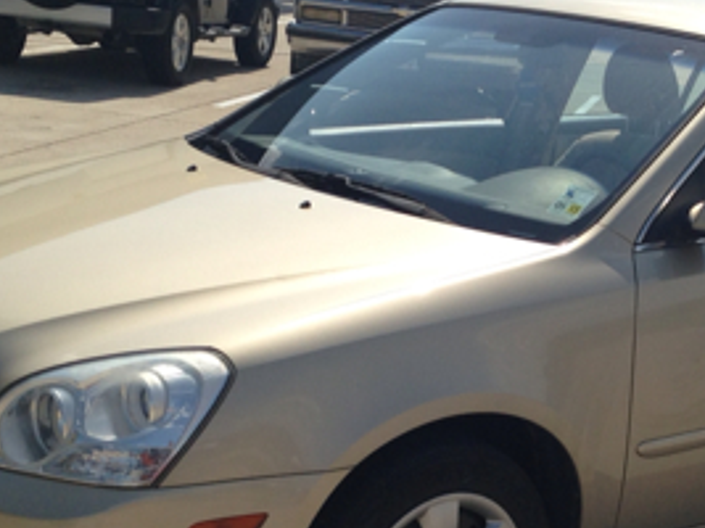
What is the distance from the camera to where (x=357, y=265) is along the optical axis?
3.37 meters

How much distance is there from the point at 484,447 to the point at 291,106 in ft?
5.37

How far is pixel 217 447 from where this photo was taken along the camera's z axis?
2.94 m

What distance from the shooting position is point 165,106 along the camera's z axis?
14.3m

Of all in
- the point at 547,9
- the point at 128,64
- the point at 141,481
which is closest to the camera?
the point at 141,481

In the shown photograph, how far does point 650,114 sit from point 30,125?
29.7ft

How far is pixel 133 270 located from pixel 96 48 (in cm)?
1576

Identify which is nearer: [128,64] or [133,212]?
[133,212]

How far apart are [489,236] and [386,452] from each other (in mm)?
644

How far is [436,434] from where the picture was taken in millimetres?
3301

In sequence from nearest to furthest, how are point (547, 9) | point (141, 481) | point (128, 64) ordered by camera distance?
point (141, 481), point (547, 9), point (128, 64)

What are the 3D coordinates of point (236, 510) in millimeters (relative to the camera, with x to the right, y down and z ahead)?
(-226, 480, 2967)

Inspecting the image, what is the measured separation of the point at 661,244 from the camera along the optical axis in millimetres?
3646

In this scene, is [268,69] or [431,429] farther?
[268,69]

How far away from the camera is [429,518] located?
3245mm

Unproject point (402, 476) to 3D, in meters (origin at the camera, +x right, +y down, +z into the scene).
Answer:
(0.10, 0.44, 3.16)

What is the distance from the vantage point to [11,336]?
3.11 m

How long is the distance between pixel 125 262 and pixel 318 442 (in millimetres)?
675

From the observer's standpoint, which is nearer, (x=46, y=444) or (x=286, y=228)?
(x=46, y=444)

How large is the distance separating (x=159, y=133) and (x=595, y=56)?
872 centimetres

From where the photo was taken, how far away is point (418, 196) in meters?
3.82

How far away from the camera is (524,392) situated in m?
3.34

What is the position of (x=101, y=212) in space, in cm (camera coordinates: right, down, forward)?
(-61, -12, 383)
